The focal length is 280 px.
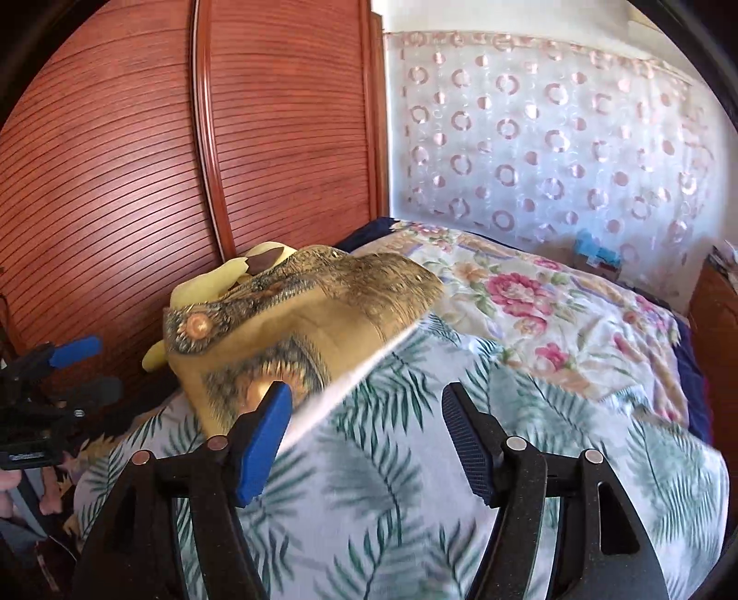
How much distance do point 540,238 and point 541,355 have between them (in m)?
1.298

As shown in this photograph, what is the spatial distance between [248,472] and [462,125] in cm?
199.5

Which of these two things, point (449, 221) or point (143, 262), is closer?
point (143, 262)

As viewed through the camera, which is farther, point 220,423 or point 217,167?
point 217,167

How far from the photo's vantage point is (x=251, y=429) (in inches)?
3.10

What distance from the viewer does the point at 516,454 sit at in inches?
2.61

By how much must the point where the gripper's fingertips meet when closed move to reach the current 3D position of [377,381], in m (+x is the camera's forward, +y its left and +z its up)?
(0.110, -0.007, -0.019)

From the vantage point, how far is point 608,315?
674 millimetres

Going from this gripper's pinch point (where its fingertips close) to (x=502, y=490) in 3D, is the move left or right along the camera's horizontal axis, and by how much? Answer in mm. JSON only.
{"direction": "right", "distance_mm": 34}

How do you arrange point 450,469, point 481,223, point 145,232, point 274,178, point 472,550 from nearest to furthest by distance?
1. point 472,550
2. point 450,469
3. point 145,232
4. point 274,178
5. point 481,223

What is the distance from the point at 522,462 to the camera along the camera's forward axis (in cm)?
6.3

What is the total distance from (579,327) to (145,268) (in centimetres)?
117.4

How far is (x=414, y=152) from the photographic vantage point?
1789mm

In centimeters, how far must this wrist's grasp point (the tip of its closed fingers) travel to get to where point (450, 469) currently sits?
9.2

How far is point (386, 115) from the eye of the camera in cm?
175.3

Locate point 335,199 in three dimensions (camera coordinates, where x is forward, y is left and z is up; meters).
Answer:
(0.994, 0.122, 0.427)

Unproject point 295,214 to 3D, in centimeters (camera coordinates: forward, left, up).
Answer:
(87.2, 23.6, 32.7)

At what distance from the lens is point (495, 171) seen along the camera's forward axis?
1.509 metres

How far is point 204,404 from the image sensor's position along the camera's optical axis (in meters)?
0.194

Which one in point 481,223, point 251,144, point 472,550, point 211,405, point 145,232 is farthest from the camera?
point 481,223

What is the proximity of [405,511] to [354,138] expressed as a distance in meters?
1.134

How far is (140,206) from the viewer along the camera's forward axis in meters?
0.497

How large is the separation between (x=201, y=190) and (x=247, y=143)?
0.180 meters

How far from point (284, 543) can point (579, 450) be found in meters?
0.217

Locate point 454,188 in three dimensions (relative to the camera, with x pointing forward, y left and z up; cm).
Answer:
(174.5, -58.0, 86.1)

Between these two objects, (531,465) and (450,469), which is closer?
(531,465)

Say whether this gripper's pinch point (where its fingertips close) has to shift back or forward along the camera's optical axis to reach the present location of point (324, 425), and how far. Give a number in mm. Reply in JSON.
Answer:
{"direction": "forward", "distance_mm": 77}
